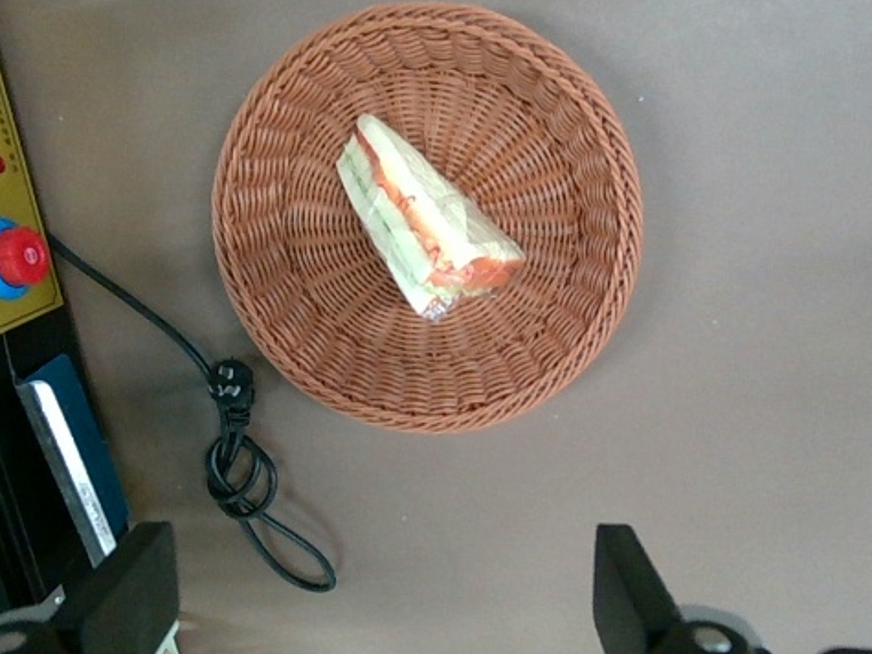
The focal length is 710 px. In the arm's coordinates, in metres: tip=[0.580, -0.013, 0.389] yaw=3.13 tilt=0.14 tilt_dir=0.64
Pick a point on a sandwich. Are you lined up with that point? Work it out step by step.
Sandwich: pixel (424, 219)
Going straight down, the gripper lands at: (470, 284)
Error right in the image ~ -0.028 m
Error up in the image ~ 0.036 m
Image right, in the arm's axes = (cos(yaw), sin(yaw)) = (cos(3.13), sin(3.13)) = (-1.000, 0.012)
Image up, in the arm's axes = (-sin(yaw), cos(yaw)) = (-0.012, -1.000)
Move = error right * image right + error up * image up = -0.028 * (-1.000, 0.012) + 0.036 * (-0.012, -1.000) = (0.028, -0.036) m
Target = tip + move = (0.580, -0.013) + (0.028, -0.036) = (0.608, -0.049) m
Length of the move = sqrt(0.028**2 + (-0.036)**2) = 0.046 m
Lined up (within 0.02 m)? 0.046 >= 0.02, so no
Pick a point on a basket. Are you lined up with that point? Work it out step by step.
Basket: pixel (292, 318)
Going straight down, the gripper lands at: (470, 284)
Error right in the image ~ -0.140 m
Error up in the image ~ -0.049 m
Image right, in the arm's axes = (cos(yaw), sin(yaw)) = (cos(3.13), sin(3.13)) = (-1.000, 0.012)
Image up, in the arm's axes = (-sin(yaw), cos(yaw)) = (-0.012, -1.000)
Move = error right * image right + error up * image up = -0.140 * (-1.000, 0.012) + (-0.049) * (-0.012, -1.000) = (0.141, 0.047) m
Target = tip + move = (0.580, -0.013) + (0.141, 0.047) = (0.721, 0.034) m
Length of the move = sqrt(0.141**2 + 0.047**2) = 0.149 m
Lined up (within 0.02 m)? 0.149 >= 0.02, so no
